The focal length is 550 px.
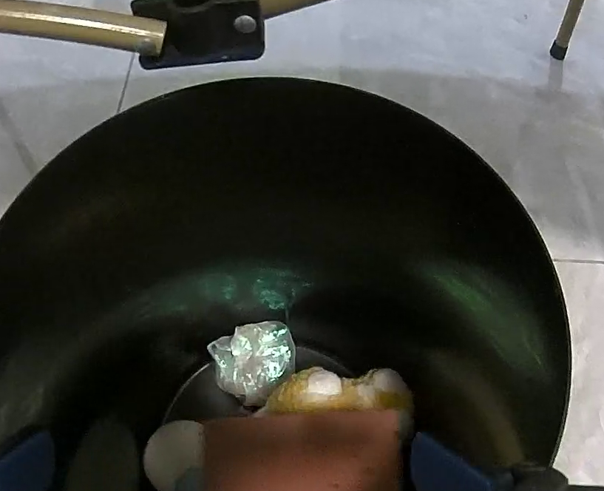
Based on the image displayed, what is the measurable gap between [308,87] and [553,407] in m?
0.161

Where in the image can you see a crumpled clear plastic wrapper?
(252, 357)

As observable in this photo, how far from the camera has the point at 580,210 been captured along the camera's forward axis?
0.555 m

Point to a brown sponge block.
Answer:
[304, 479]

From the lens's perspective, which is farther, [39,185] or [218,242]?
[218,242]

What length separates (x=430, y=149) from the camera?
0.748ft

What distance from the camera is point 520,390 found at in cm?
20.4

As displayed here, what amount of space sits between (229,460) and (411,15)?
663 mm

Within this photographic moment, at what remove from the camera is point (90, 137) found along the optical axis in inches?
8.48

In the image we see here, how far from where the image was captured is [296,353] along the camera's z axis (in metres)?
0.418

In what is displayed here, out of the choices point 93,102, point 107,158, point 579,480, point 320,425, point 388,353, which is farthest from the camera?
point 93,102

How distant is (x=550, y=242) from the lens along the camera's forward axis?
0.532 meters

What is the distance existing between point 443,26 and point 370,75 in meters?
0.164

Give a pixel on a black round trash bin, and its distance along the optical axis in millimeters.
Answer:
(263, 183), 284 millimeters

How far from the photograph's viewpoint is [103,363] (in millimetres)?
293

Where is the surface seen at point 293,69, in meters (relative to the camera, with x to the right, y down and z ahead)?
(-0.006, -0.214, 0.648)

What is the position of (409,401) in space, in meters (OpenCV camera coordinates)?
(0.071, 0.100, 0.344)

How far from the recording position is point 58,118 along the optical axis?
60.6cm

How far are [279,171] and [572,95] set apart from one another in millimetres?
559

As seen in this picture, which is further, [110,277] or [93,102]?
[93,102]
